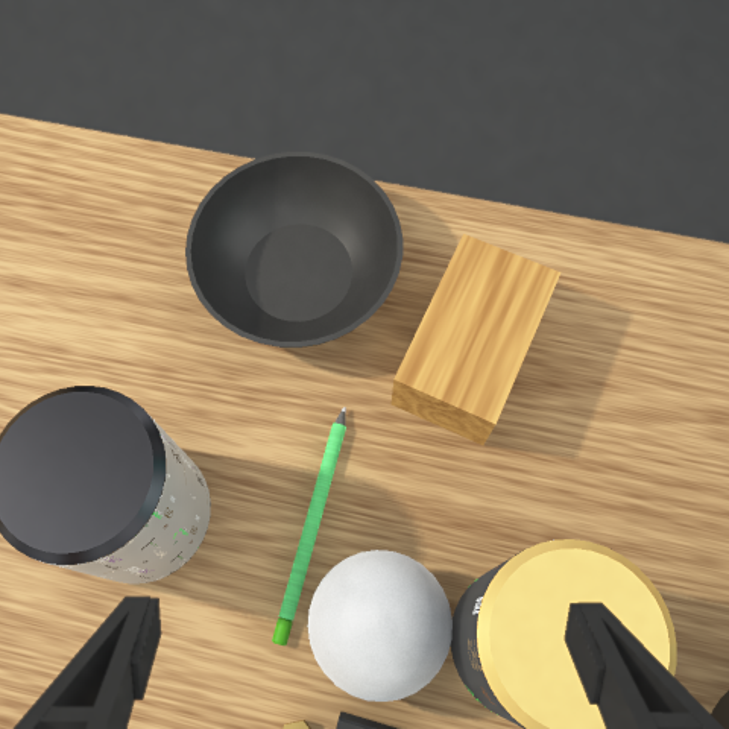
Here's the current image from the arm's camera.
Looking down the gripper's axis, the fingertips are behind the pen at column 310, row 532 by 24.3 cm.
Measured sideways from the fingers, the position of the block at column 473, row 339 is 6.7 cm to the right.
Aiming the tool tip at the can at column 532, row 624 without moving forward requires 6.9 cm to the right and 11.2 cm down.
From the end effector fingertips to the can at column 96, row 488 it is 21.2 cm.
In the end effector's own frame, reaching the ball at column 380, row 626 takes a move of 1.5 cm to the right, 14.1 cm down and 16.6 cm forward.
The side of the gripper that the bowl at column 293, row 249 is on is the left.
